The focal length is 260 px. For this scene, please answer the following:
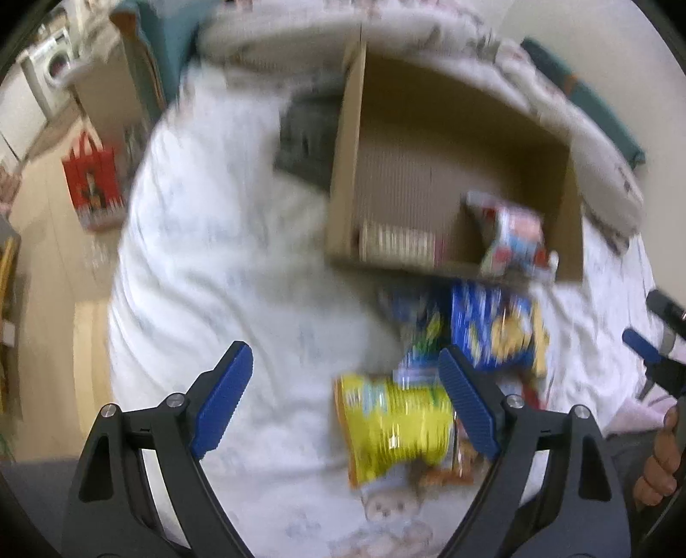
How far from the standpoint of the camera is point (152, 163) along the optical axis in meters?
0.27

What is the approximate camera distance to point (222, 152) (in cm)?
27.9

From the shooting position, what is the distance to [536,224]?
0.761 ft

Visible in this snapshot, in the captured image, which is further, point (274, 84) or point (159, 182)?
point (274, 84)

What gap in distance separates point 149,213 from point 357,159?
9.61 inches

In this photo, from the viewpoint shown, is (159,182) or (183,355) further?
(159,182)

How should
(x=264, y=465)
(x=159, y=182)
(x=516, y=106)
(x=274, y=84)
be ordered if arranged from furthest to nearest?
(x=274, y=84)
(x=159, y=182)
(x=516, y=106)
(x=264, y=465)

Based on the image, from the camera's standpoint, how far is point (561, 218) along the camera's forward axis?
0.24 metres

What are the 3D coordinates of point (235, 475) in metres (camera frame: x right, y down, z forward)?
(-0.090, 0.166, 0.158)

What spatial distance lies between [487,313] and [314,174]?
217mm

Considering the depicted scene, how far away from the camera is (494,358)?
0.571 ft

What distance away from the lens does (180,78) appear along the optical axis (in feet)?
1.05

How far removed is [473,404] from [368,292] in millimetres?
176

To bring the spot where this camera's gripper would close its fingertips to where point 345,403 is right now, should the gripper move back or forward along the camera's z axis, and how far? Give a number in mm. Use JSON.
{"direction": "forward", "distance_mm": 49}

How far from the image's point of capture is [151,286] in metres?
0.21

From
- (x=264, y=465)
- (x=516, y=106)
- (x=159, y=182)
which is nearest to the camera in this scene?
(x=264, y=465)

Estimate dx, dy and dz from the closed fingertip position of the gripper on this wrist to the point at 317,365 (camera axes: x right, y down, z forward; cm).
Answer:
(-2.3, 4.1, 8.2)

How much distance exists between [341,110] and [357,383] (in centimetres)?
26.4

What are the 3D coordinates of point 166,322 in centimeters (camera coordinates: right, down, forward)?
(-16.1, 4.3, 19.7)

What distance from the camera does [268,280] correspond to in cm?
23.0

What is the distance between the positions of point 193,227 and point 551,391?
467 mm

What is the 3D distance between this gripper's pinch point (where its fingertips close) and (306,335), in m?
0.10

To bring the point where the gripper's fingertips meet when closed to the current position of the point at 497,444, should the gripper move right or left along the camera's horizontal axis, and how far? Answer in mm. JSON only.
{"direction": "right", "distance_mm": 43}

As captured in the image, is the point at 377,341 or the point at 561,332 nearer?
the point at 377,341

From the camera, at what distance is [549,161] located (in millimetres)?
252

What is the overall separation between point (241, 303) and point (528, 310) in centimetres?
25.2

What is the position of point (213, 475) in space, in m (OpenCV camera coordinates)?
(-0.110, 0.168, 0.153)
